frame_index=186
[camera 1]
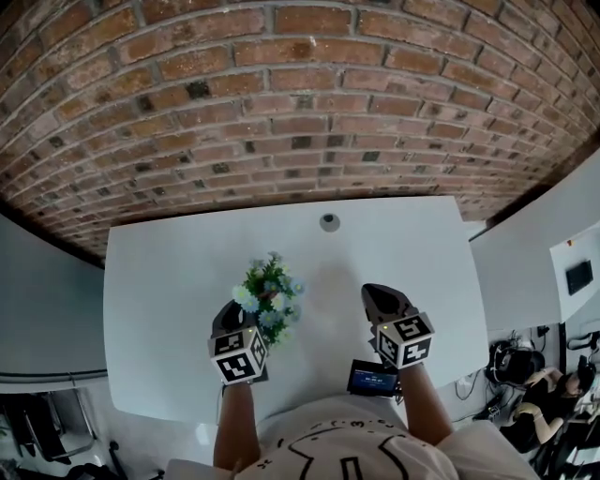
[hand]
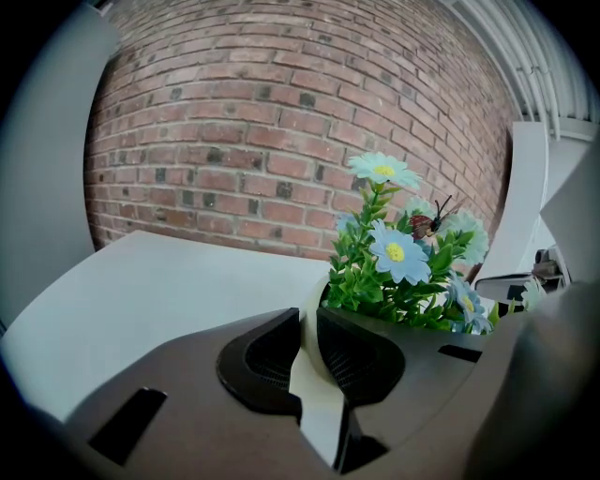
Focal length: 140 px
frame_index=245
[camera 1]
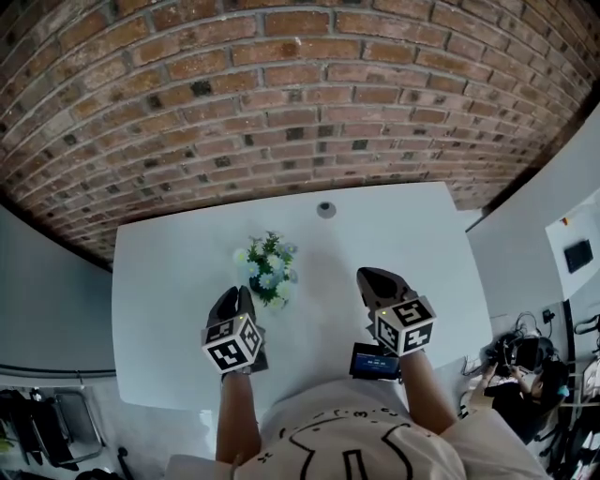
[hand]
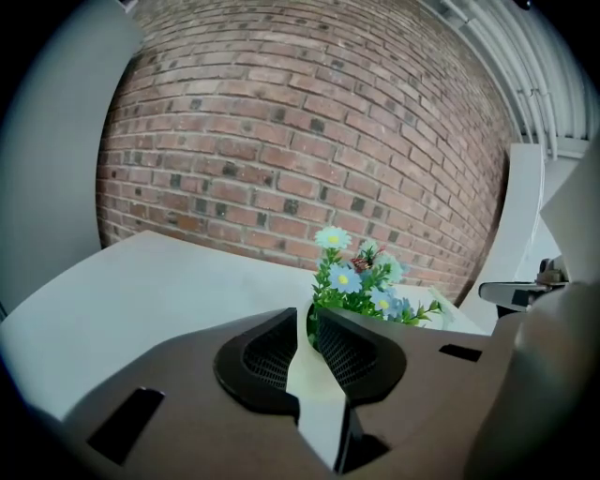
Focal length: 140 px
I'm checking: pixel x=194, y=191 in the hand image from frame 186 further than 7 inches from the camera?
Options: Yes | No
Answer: Yes
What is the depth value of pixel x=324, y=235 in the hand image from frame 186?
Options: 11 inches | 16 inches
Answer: 16 inches
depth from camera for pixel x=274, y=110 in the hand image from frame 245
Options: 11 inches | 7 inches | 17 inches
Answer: 11 inches
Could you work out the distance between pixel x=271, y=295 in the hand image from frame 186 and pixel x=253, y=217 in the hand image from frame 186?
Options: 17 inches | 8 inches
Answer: 8 inches
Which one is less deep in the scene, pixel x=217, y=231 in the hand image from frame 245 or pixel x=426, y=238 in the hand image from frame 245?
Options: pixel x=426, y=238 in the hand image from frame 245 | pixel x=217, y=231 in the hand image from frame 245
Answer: pixel x=217, y=231 in the hand image from frame 245
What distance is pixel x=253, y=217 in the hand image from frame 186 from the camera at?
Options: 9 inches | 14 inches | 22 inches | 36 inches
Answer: 14 inches
